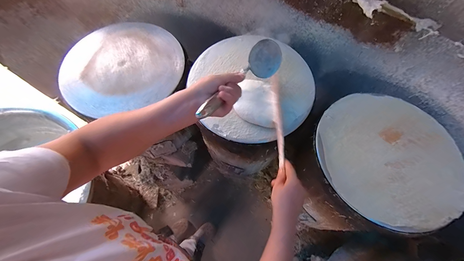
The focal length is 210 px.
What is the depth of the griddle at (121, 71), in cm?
65.7
